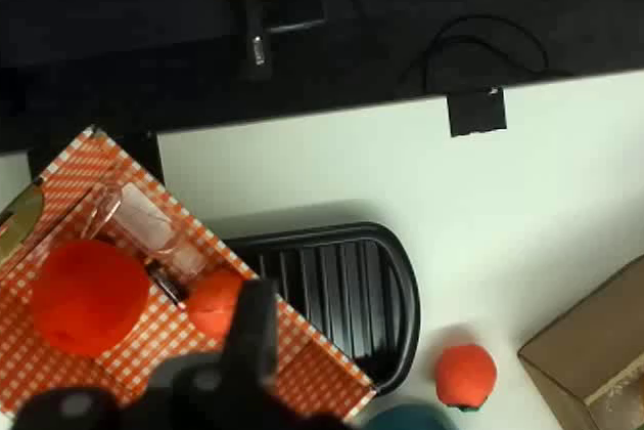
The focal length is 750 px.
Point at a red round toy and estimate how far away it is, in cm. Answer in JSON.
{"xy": [466, 367], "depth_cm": 63.4}
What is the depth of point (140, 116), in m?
1.350
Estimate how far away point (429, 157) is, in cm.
62.8
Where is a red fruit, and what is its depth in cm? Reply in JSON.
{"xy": [94, 285], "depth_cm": 50.4}
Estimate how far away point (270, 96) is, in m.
1.380
